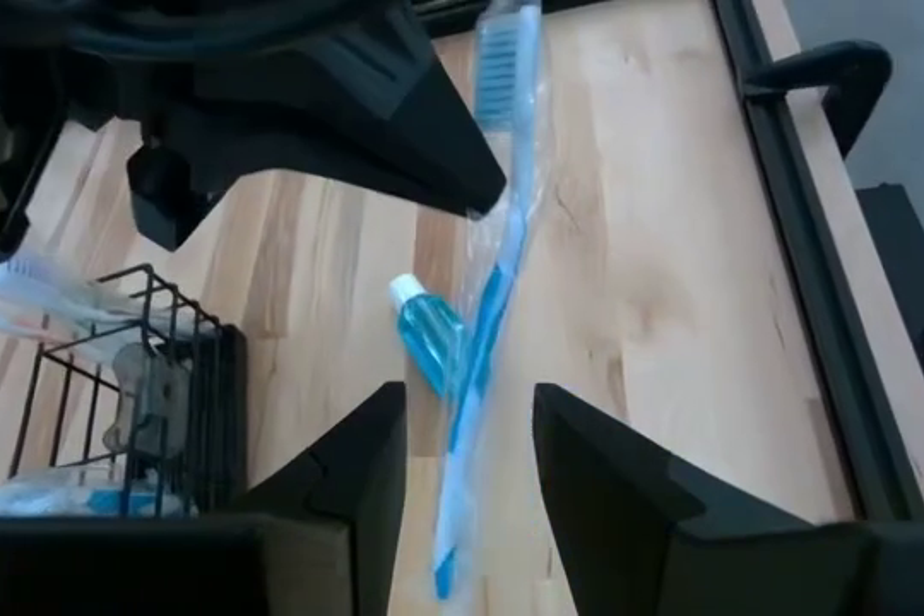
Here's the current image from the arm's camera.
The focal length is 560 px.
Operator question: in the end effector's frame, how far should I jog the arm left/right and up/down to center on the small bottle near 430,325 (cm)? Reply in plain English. Move the gripper 0.3 centimeters left and 7.5 centimeters down.
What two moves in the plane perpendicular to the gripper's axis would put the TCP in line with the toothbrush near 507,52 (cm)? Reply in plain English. The sideways and vertical offset from the gripper's axis to the toothbrush near 507,52 is 1.3 centimeters right and 6.8 centimeters up.
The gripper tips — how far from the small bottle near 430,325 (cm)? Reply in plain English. It's 23.7 centimeters.
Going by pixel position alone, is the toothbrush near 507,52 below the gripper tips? No.
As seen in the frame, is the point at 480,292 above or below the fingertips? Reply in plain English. In the frame, the point at 480,292 is above the fingertips.
